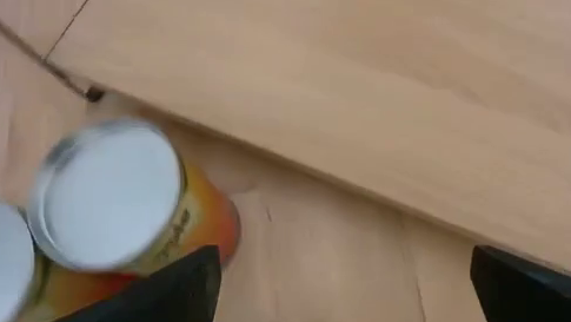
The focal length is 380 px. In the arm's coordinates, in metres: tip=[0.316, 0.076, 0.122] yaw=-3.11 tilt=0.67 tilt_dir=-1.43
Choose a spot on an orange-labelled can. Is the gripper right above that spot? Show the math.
Orange-labelled can: at (113, 197)
Spot straight below the gripper: (352, 289)
Offset right in the picture ≈ -0.098 m
Offset up in the picture ≈ 0.030 m
Picture right, in the arm's axes = (cos(yaw), sin(yaw)) = (cos(-3.11), sin(-3.11)) = (-1.000, -0.032)
Picture up, in the arm's axes = (-sin(yaw), cos(yaw)) = (0.032, -1.000)
Move = offset right × picture right + offset up × picture up = -0.098 × (-1.000, -0.032) + 0.030 × (0.032, -1.000) = (0.099, -0.027) m
New position = tip + move = (0.316, 0.076) + (0.099, -0.027) = (0.415, 0.049) m
Length of the move = √(0.099² + (-0.027)²) = 0.103 m
Lined up (within 0.02 m)? 0.103 ≥ 0.02, so no
